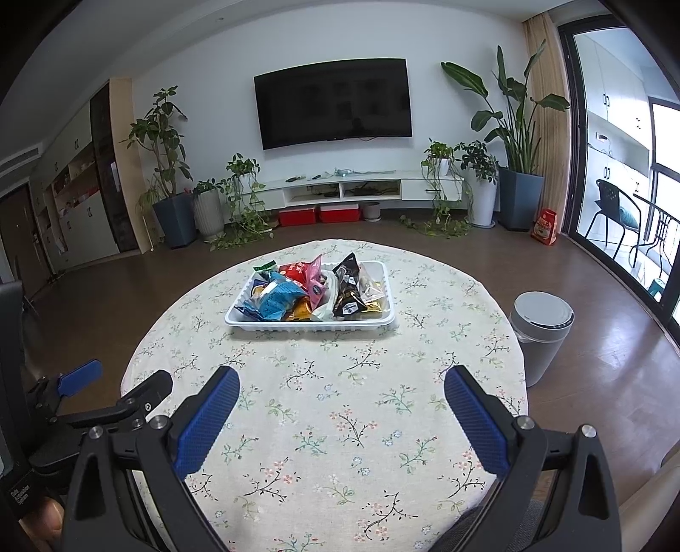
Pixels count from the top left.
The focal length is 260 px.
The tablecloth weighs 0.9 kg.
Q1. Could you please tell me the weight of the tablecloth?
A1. The tablecloth weighs 0.9 kg.

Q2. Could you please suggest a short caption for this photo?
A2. Robot grippers facing a living room table

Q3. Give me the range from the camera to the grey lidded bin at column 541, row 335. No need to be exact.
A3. 0.57m

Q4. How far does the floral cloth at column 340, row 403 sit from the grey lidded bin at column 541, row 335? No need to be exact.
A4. 0.63m

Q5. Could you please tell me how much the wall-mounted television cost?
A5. I'm sorry, but the television's price can't be told from the photo.

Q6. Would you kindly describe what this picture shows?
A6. A living room is seen from behind dark gripper arms with blue pads, with a tray of colourful packets on a round table covered in a floral cloth, and a television and potted plants by the far wall.

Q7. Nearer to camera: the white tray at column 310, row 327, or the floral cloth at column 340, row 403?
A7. the floral cloth

